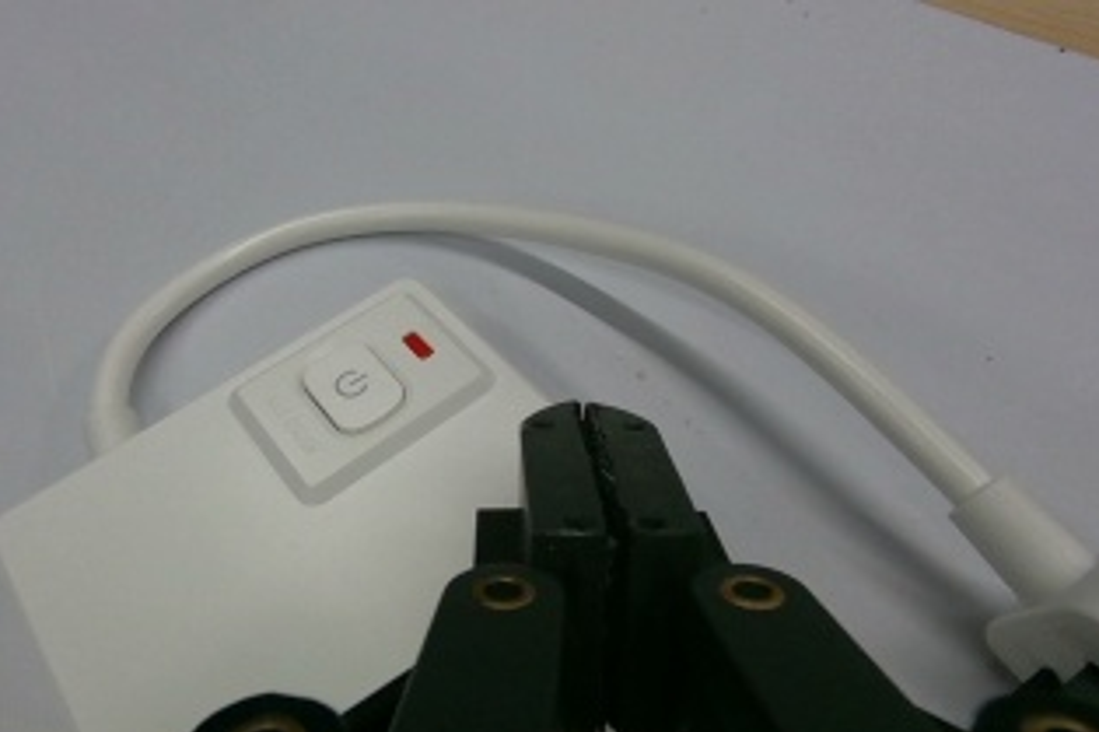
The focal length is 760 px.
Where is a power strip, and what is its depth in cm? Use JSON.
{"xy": [232, 562], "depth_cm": 11.4}
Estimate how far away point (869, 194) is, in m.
0.190
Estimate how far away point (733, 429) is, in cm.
15.3
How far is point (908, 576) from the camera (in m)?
0.134
